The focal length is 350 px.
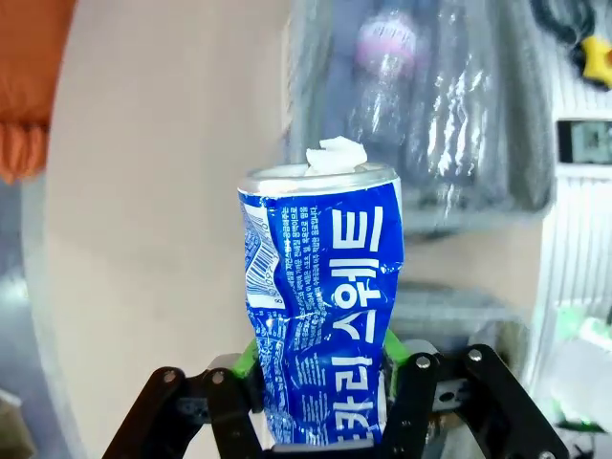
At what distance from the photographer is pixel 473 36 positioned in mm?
303

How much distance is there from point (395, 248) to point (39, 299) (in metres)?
1.80

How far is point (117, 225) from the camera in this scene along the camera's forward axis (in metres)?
0.35

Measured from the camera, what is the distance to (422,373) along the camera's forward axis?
0.10 m

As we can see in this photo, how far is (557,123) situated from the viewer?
428 mm

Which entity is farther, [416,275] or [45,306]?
[45,306]

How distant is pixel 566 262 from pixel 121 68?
0.70 m

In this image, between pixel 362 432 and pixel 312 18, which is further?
pixel 312 18

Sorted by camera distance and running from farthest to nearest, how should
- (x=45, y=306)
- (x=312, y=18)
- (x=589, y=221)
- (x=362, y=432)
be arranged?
(x=45, y=306) → (x=589, y=221) → (x=312, y=18) → (x=362, y=432)

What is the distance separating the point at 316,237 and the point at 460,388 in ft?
0.23

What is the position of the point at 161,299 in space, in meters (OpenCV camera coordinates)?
(-0.158, 0.070, 0.351)

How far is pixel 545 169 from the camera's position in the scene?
0.796 feet

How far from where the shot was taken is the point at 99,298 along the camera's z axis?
1.163ft

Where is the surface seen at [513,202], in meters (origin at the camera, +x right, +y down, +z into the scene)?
(0.200, -0.031, 0.293)

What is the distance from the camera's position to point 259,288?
10.6 cm

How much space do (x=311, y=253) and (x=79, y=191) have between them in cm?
36.8

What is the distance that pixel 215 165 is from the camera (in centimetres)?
33.7

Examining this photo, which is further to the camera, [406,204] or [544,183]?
[406,204]

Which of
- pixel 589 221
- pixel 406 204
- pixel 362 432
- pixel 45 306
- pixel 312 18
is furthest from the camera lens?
pixel 45 306

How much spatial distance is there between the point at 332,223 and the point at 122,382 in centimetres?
39.8

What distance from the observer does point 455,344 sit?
33.5cm

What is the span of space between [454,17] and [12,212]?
74.44 inches

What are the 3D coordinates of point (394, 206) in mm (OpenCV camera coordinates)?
(26, -9, 100)
